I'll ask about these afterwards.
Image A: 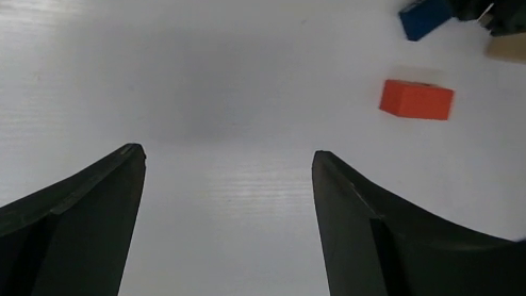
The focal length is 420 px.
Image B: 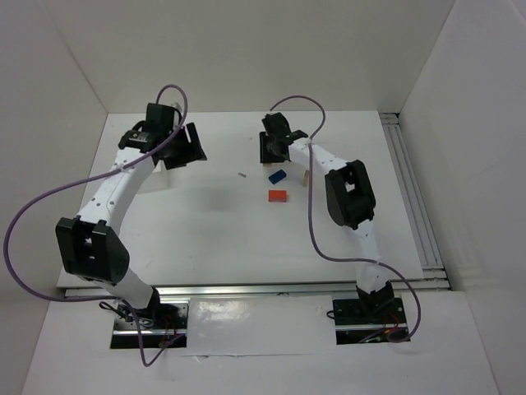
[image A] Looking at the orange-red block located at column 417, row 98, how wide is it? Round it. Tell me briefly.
Roughly 0.03 meters.
